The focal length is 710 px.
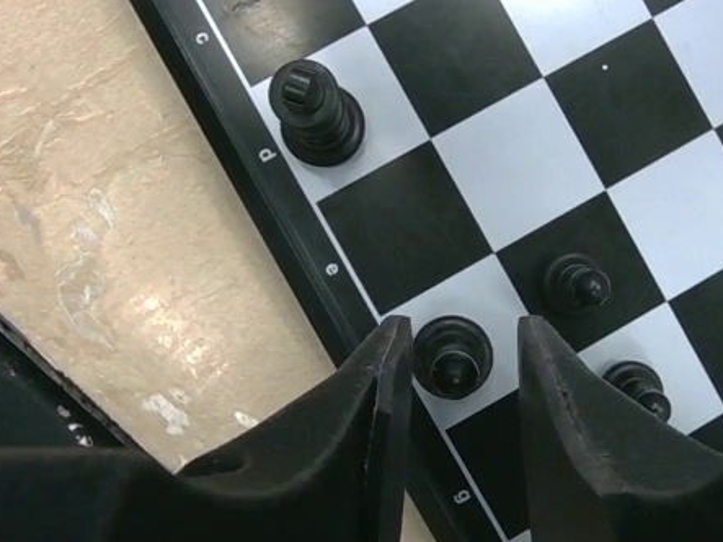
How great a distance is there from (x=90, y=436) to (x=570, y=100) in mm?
148

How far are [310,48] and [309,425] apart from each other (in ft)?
0.361

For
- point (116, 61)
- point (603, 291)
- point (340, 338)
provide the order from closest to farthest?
1. point (603, 291)
2. point (340, 338)
3. point (116, 61)

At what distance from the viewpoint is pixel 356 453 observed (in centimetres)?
8.3

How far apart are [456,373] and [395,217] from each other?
0.040m

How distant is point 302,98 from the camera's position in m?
0.128

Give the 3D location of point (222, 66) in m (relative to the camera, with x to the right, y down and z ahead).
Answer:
(-0.032, -0.049, 0.175)

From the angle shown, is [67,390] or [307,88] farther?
[67,390]

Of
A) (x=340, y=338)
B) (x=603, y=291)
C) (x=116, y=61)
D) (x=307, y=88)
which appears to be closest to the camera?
(x=307, y=88)

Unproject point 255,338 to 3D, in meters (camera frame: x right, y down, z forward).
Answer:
(-0.027, 0.018, 0.192)

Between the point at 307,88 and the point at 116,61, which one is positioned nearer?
the point at 307,88

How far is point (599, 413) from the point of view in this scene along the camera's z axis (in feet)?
0.288

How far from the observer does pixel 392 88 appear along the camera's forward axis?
17.1 centimetres

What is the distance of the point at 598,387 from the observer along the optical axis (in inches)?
3.88

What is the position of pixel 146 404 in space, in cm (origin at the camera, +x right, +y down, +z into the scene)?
(-5.5, 3.4, 19.5)

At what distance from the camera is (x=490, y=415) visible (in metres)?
0.170

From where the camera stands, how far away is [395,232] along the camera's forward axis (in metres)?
0.171

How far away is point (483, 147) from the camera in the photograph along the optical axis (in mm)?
169

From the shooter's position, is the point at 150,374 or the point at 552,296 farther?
the point at 150,374

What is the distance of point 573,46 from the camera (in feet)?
0.548

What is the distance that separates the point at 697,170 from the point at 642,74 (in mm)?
28

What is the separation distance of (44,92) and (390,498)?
0.494 ft
